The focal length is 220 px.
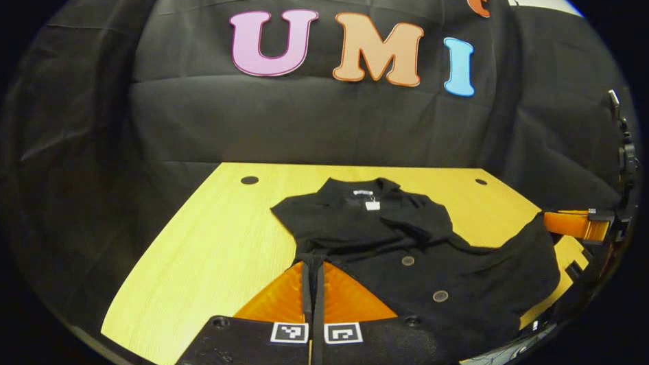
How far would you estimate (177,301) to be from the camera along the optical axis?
8.21 inches

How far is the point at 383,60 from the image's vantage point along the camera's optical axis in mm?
599

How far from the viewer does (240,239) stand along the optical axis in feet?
1.20

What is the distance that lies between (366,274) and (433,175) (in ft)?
1.80

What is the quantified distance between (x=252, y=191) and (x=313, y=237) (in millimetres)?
279

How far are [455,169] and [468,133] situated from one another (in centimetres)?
18.0

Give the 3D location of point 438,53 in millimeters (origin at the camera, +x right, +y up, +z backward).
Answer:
(432, 528, -582)

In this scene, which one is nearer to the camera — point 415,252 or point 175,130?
point 415,252

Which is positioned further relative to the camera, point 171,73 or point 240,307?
point 171,73

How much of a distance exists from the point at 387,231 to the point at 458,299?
18.6cm

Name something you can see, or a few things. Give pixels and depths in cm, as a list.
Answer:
- black buttoned garment [397,261]: 32.1 cm
- pale wooden table [199,248]: 32.3 cm

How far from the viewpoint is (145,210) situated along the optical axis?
64.0 centimetres

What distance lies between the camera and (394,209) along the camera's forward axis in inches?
17.44

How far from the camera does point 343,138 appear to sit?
2.410ft

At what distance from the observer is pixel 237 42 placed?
53.1 centimetres

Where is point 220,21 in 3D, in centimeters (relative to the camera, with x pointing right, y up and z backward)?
(-35.3, 61.9, -47.8)

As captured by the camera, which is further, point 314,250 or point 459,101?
point 459,101

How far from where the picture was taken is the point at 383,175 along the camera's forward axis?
70.1cm
